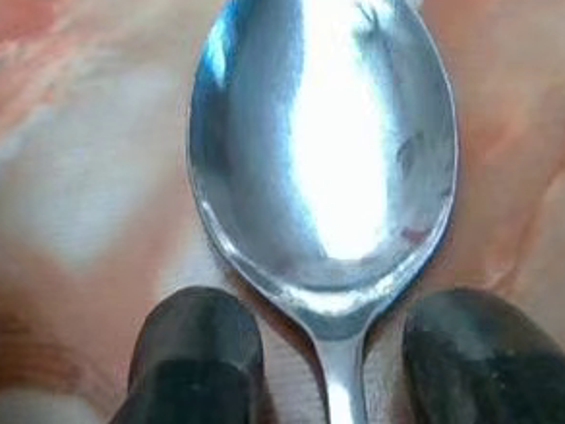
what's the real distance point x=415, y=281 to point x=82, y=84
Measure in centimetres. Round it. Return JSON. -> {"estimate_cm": 6}
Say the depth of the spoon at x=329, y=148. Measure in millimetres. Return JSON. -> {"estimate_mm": 123}
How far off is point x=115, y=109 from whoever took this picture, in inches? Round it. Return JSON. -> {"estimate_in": 5}
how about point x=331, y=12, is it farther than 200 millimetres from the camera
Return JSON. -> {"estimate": false}
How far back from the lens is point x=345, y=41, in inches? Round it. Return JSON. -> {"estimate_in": 5}
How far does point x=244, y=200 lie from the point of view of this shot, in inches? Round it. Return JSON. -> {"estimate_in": 5}
